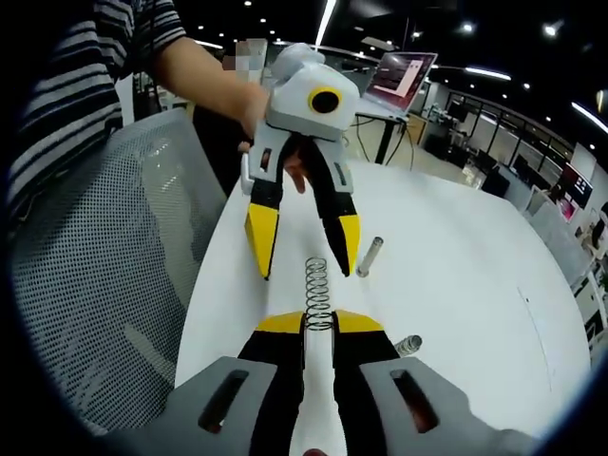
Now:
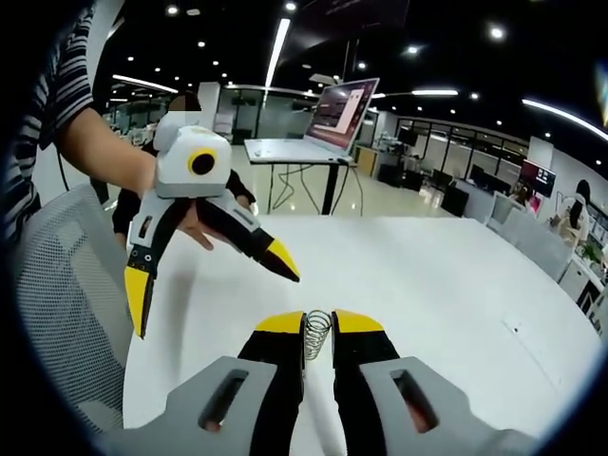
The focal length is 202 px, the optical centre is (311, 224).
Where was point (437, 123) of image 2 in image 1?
[488, 105]
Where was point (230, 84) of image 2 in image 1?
[278, 40]
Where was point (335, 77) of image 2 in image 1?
[388, 42]
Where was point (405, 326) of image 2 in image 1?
[443, 258]
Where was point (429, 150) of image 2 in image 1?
[478, 130]
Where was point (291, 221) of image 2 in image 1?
[352, 164]
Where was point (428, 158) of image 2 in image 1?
[476, 137]
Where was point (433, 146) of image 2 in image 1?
[482, 127]
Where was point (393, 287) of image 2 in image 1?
[436, 228]
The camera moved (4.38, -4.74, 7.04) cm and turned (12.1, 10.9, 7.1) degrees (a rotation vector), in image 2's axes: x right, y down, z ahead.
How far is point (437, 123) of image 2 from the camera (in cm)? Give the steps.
In image 1: (488, 105)
Lens distortion: too large to triangulate
Depth by eye ≈ 405.8 cm
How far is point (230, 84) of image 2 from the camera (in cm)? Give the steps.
In image 1: (278, 40)
Lens distortion: too large to triangulate
Depth by eye ≈ 399.8 cm
